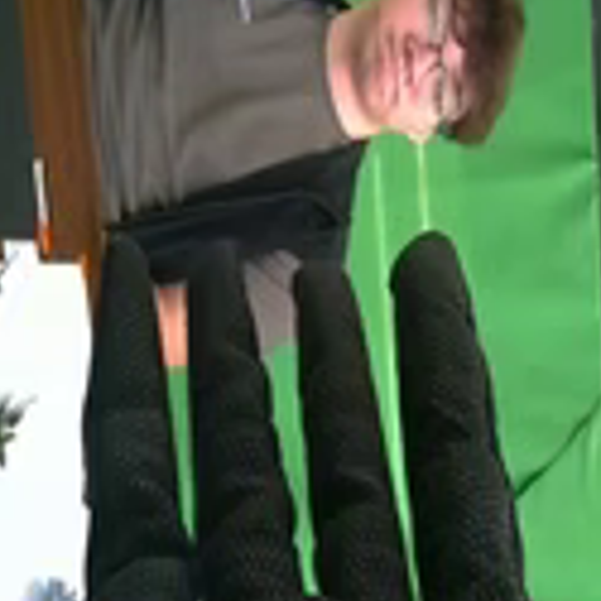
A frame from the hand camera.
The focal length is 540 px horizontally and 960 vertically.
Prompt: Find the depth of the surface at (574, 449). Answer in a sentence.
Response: It's 1263 millimetres away.

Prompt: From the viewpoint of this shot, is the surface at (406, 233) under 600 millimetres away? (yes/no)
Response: no

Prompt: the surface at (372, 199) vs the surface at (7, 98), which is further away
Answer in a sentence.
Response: The surface at (372, 199) is more distant.

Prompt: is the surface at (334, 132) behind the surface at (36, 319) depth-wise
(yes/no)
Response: yes

